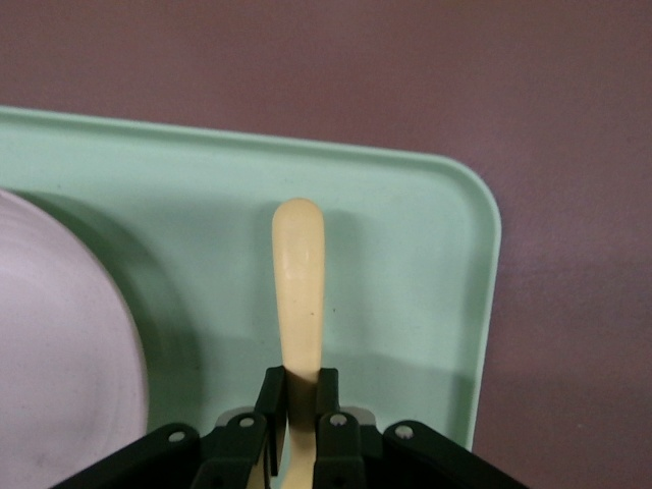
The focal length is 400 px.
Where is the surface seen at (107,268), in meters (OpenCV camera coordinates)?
(-0.110, 0.011, 0.195)

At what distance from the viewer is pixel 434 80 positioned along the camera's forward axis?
0.187m

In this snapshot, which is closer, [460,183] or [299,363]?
[299,363]

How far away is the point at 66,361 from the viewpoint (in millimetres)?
192

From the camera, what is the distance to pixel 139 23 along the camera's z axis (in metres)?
0.194

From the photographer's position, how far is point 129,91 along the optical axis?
0.194m

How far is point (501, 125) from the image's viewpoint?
0.186m

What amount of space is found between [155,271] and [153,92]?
0.089 metres

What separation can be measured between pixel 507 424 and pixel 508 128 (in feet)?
0.464

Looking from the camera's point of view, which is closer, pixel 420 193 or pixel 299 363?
pixel 299 363

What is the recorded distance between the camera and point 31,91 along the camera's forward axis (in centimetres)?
19.7

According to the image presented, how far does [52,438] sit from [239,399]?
0.096 metres

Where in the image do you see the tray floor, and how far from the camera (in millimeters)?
(408, 255), 187 millimeters

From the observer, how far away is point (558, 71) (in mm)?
185

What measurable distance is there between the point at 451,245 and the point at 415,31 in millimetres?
104

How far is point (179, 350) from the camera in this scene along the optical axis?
0.634ft

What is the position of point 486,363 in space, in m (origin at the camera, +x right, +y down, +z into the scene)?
(0.076, 0.056, 0.188)
